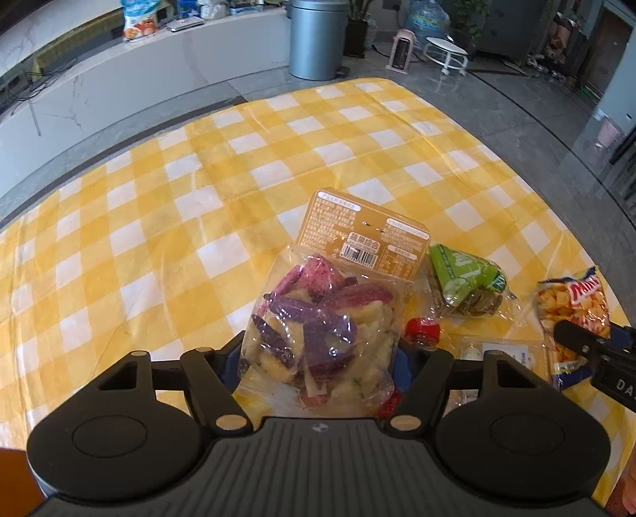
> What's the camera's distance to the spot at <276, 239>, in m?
About 0.209 m.
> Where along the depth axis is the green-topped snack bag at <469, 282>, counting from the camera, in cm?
About 16.5 cm.
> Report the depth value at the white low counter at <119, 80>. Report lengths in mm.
About 784 mm.
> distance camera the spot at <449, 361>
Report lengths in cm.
About 8.7 cm.
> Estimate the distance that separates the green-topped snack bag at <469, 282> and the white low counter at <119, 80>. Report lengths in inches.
About 50.8 in.
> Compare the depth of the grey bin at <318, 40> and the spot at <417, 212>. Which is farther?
The grey bin at <318, 40>.
